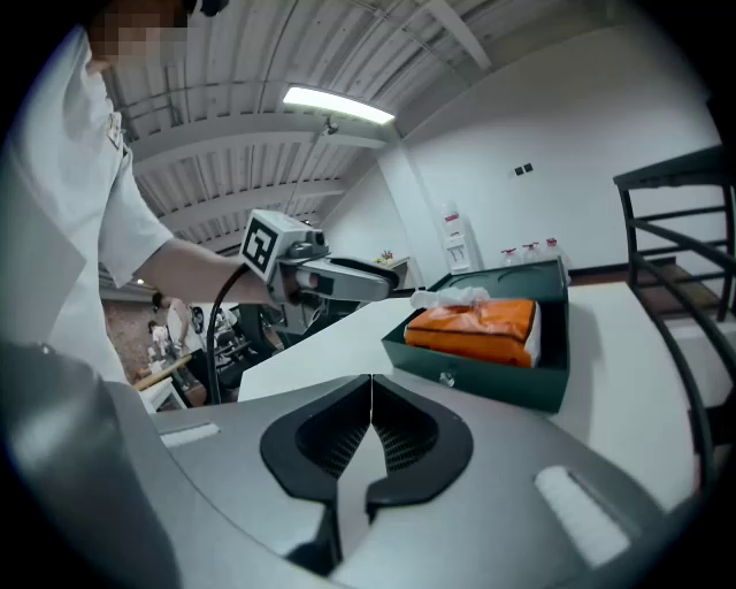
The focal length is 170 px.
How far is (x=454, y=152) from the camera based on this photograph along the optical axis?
1.90m

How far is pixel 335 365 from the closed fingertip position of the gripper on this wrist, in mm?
292

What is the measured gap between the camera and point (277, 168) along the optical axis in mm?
2532

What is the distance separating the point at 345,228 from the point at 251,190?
7.389ft

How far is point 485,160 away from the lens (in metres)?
1.69

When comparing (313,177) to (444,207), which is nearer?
(444,207)

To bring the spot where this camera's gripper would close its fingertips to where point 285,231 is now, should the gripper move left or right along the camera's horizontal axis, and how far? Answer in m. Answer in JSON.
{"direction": "left", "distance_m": 0.081}

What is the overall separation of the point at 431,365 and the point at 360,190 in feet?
12.67

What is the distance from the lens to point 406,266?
10.725 feet

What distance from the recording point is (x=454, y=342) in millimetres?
182

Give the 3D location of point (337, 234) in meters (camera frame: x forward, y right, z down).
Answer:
(4.381, -0.821, -1.503)

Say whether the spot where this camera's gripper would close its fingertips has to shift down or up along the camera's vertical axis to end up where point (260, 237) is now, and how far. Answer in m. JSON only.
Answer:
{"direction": "up", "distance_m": 0.114}

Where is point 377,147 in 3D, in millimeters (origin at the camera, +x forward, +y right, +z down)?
(2402, 148, -2390)

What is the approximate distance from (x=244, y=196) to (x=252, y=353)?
3173mm

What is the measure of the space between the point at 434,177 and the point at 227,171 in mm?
3355

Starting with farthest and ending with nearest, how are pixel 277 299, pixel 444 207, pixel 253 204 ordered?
pixel 253 204
pixel 444 207
pixel 277 299

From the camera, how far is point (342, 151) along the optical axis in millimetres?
2694

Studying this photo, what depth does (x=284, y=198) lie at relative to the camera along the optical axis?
3.10 m

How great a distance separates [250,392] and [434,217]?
9.216 ft

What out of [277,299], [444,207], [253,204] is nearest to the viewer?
[277,299]

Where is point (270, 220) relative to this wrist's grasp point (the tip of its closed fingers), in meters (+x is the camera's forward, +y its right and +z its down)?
(0.065, -0.103, -0.133)

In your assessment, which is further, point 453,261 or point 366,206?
point 366,206

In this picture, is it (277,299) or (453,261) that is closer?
(277,299)

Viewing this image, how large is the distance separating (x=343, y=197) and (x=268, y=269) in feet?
13.73

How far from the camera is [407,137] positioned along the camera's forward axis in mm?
2226

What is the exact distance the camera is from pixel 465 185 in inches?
79.18

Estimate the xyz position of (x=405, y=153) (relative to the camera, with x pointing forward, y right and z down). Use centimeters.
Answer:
(228.4, 57.4, -217.3)
